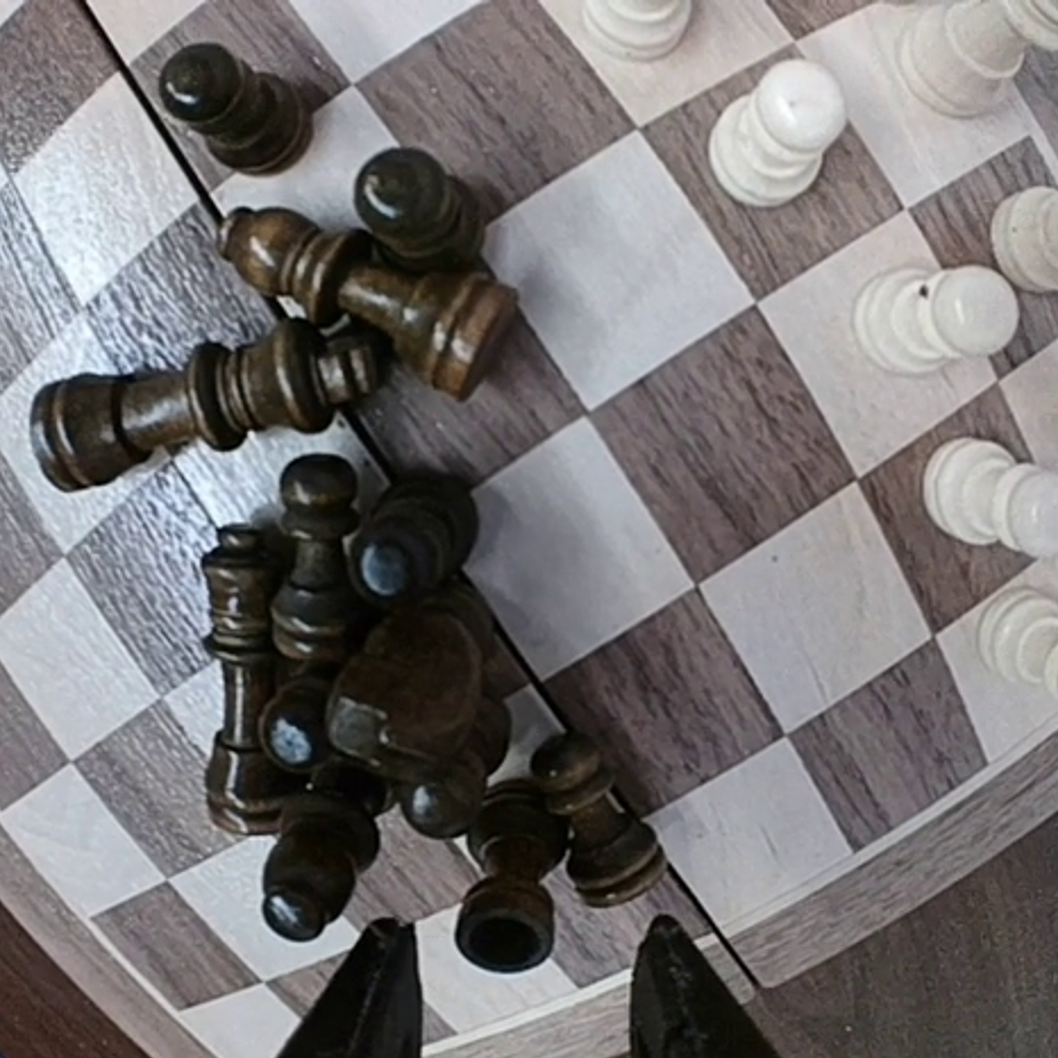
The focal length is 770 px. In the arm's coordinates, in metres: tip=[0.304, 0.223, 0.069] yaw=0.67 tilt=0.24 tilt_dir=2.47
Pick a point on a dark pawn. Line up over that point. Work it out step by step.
Dark pawn: pixel (618, 861)
Where the gripper would land: (524, 937)
Offset right in the picture ~ 0.013 m
Offset up in the picture ~ 0.001 m
Picture right, in the arm's axes = (cos(yaw), sin(yaw)) = (cos(0.67), sin(0.67)) = (0.784, 0.621)
Picture up, in the arm's axes = (-sin(yaw), cos(yaw)) = (-0.621, 0.784)
Move = offset right * picture right + offset up * picture up = 0.013 * (0.784, 0.621) + 0.001 * (-0.621, 0.784) = (0.010, 0.009) m
Target = tip + move = (0.304, 0.223) + (0.010, 0.009) = (0.314, 0.232) m
Length of the move = sqrt(0.010**2 + 0.009**2) = 0.013 m
Lined up to begin with (within 0.02 m)? 0.013 < 0.02, so yes
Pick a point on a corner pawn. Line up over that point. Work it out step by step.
Corner pawn: pixel (1031, 645)
Where the gripper would land: (524, 937)
Offset right in the picture ~ 0.079 m
Offset up in the picture ~ 0.033 m
Picture right, in the arm's axes = (cos(yaw), sin(yaw)) = (cos(0.67), sin(0.67)) = (0.784, 0.621)
Picture up, in the arm's axes = (-sin(yaw), cos(yaw)) = (-0.621, 0.784)
Move = offset right * picture right + offset up * picture up = 0.079 * (0.784, 0.621) + 0.033 * (-0.621, 0.784) = (0.041, 0.075) m
Target = tip + move = (0.304, 0.223) + (0.041, 0.075) = (0.345, 0.298) m
Length of the move = sqrt(0.041**2 + 0.075**2) = 0.085 m
Lined up to begin with (within 0.02 m)? 0.085 >= 0.02, so no
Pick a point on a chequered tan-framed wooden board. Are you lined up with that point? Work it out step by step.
Chequered tan-framed wooden board: pixel (718, 577)
Where the gripper would land: (524, 937)
Offset right in the picture ~ 0.029 m
Offset up in the picture ~ 0.042 m
Picture right, in the arm's axes = (cos(yaw), sin(yaw)) = (cos(0.67), sin(0.67)) = (0.784, 0.621)
Picture up, in the arm's axes = (-sin(yaw), cos(yaw)) = (-0.621, 0.784)
Move = offset right * picture right + offset up * picture up = 0.029 * (0.784, 0.621) + 0.042 * (-0.621, 0.784) = (-0.003, 0.051) m
Target = tip + move = (0.304, 0.223) + (-0.003, 0.051) = (0.301, 0.274) m
Length of the move = sqrt((-0.003)**2 + 0.051**2) = 0.051 m
Lined up (within 0.02 m)? 0.051 >= 0.02, so no
